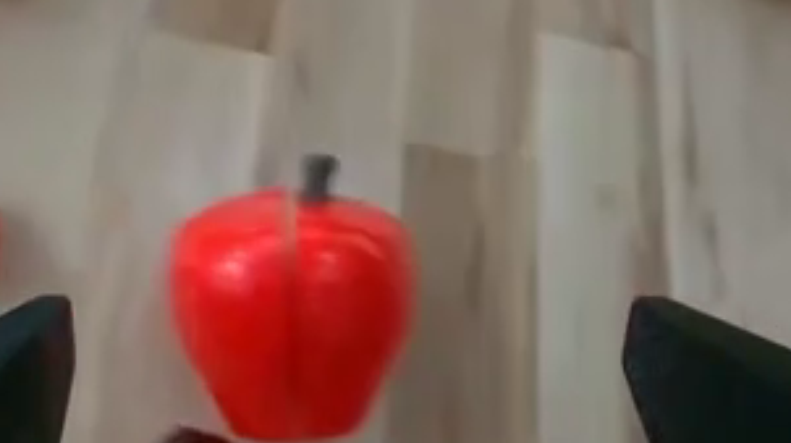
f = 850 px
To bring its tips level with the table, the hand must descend 11.4 cm.
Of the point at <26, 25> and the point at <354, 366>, the point at <26, 25> is lower.
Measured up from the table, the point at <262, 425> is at 2.5 cm.
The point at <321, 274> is 4.8 cm above the table.
